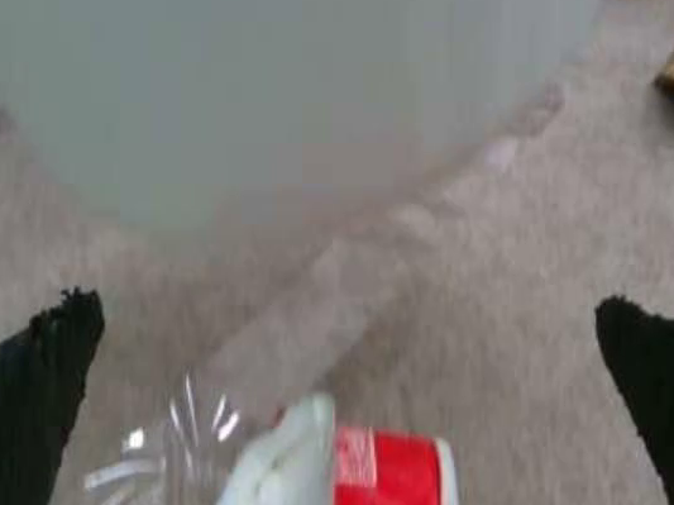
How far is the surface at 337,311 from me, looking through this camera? 0.344 metres
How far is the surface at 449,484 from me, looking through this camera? 0.247 metres
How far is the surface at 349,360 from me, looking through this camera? 0.317 metres
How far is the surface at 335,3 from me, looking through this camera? 0.127 metres
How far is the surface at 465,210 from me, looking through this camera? 0.425 metres
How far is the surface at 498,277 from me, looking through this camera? 0.372 metres
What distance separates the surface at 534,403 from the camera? 0.299 metres
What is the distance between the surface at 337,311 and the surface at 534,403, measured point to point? 0.110 metres
